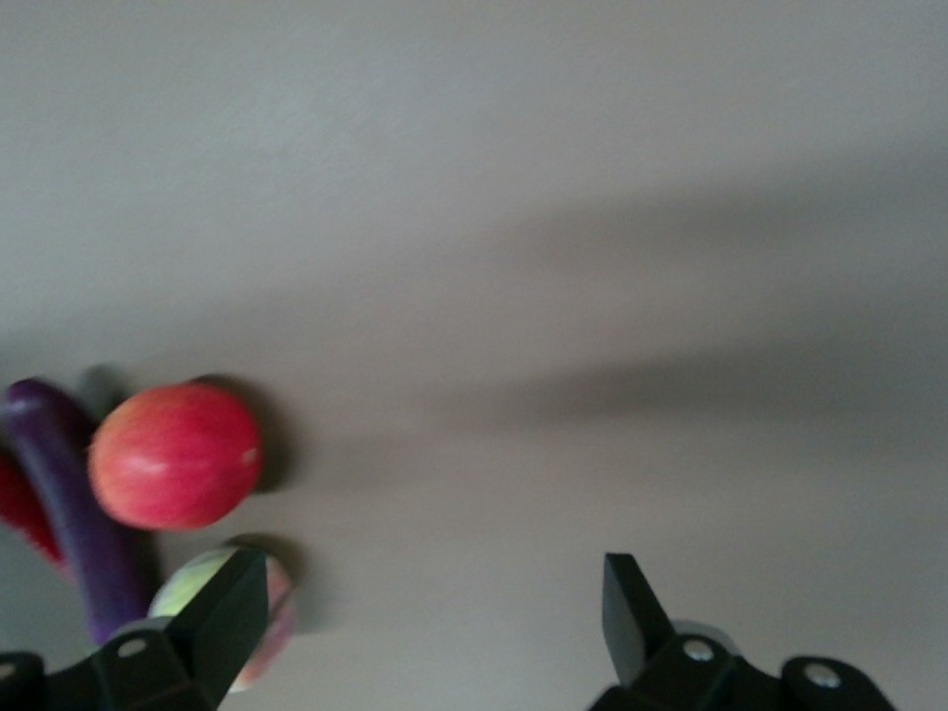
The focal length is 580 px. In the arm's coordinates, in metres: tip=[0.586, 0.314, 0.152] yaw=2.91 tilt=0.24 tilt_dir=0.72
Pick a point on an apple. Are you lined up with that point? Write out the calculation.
Apple: pixel (175, 452)
Where the gripper would land: (494, 381)
Error right in the image ≈ -0.149 m
Error up in the image ≈ -0.019 m
Image right, in the arm's axes = (cos(yaw), sin(yaw)) = (cos(2.91), sin(2.91)) = (-0.973, 0.230)
Image up, in the arm's axes = (-sin(yaw), cos(yaw)) = (-0.230, -0.973)
Move = error right × image right + error up × image up = -0.149 × (-0.973, 0.230) + (-0.019) × (-0.230, -0.973) = (0.149, -0.016) m
Target = tip + move = (0.586, 0.314) + (0.149, -0.016) = (0.735, 0.298) m
Length of the move = √(0.149² + (-0.016)²) = 0.150 m
Lined up (within 0.02 m)? 0.150 ≥ 0.02, so no
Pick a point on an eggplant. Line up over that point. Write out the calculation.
Eggplant: pixel (51, 430)
Where the gripper would land: (494, 381)
Error right in the image ≈ -0.235 m
Error up in the image ≈ -0.019 m
Image right, in the arm's axes = (cos(yaw), sin(yaw)) = (cos(2.91), sin(2.91)) = (-0.973, 0.230)
Image up, in the arm's axes = (-sin(yaw), cos(yaw)) = (-0.230, -0.973)
Move = error right × image right + error up × image up = -0.235 × (-0.973, 0.230) + (-0.019) × (-0.230, -0.973) = (0.233, -0.036) m
Target = tip + move = (0.586, 0.314) + (0.233, -0.036) = (0.819, 0.278) m
Length of the move = √(0.233² + (-0.036)²) = 0.236 m
Lined up before moving (within 0.02 m)? 0.236 ≥ 0.02, so no
